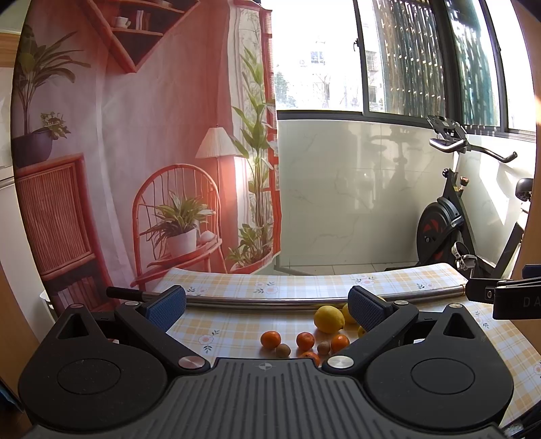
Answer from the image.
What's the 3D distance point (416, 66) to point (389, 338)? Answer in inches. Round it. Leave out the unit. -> 83
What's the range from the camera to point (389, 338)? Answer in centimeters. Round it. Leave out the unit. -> 7
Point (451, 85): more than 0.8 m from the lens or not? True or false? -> true
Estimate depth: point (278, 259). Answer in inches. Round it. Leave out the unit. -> 62
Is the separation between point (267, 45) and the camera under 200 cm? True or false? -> true
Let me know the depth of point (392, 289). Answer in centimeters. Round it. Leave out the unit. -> 60
